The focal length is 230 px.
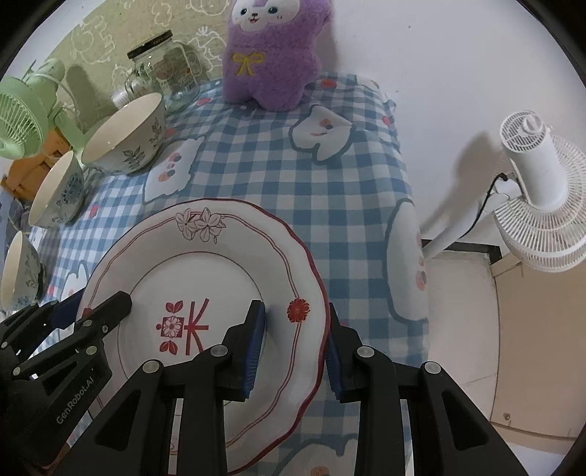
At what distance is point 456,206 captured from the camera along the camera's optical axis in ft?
1.869

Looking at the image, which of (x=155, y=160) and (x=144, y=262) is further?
(x=155, y=160)

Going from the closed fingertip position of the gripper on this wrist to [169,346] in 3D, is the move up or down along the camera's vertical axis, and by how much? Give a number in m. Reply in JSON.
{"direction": "down", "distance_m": 0.025}

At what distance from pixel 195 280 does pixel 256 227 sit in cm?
5.8

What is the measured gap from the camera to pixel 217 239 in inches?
5.72

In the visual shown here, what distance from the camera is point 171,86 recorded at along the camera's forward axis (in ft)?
0.757

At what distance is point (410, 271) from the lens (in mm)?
155

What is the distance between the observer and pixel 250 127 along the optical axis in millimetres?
232

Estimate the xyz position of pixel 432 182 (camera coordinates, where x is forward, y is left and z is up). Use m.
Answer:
(0.498, -0.377, 0.185)

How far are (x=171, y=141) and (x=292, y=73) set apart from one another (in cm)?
17.7

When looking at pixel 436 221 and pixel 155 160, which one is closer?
pixel 155 160

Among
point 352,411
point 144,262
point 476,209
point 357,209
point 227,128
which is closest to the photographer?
point 352,411

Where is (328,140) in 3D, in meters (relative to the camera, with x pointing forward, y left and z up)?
(0.208, -0.038, 0.112)

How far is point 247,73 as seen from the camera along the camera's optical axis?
19.9 centimetres

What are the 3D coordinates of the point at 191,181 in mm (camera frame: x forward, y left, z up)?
(206, 101, 71)

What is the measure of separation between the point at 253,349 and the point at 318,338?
2.8 centimetres

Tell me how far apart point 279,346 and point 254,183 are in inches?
5.85

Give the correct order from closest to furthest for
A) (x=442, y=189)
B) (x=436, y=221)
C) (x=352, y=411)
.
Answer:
1. (x=352, y=411)
2. (x=442, y=189)
3. (x=436, y=221)

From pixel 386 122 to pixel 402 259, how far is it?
0.592 feet

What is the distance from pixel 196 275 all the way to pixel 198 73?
35.3 centimetres

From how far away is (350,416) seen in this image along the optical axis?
4.81 inches

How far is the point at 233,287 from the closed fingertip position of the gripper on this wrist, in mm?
41

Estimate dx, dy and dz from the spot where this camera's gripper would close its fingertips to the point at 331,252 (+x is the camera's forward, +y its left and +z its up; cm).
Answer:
(4.0, -2.9, 3.6)

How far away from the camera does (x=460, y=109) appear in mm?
278

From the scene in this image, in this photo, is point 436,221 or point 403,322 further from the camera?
point 436,221

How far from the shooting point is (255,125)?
233 millimetres

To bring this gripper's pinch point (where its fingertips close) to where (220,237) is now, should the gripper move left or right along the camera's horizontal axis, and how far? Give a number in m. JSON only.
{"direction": "left", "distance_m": 0.048}
